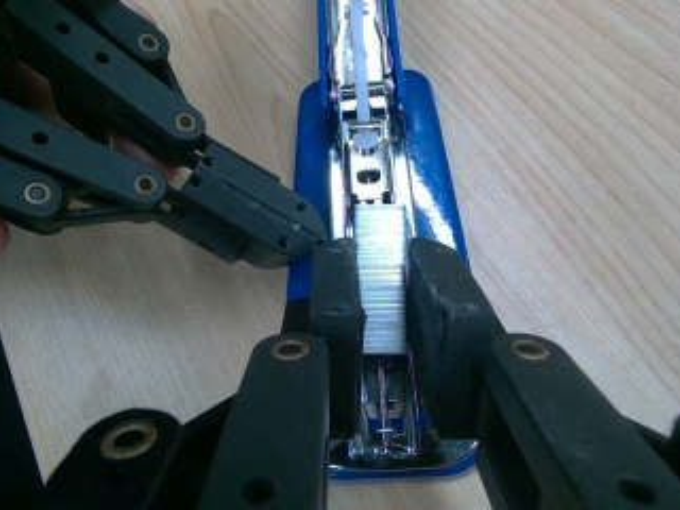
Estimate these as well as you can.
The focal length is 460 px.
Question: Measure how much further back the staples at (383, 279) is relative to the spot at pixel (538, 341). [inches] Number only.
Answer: 0.9

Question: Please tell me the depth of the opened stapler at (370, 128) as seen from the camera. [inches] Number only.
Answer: 5.3

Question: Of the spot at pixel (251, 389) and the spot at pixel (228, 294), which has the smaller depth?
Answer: spot at pixel (251, 389)

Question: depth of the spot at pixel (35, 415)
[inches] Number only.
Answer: 5.9

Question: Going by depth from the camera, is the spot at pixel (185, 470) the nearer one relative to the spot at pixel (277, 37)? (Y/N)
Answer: Y.

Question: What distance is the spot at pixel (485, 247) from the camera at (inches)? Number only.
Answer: 5.9

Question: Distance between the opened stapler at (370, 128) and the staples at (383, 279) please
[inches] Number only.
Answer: 2.3

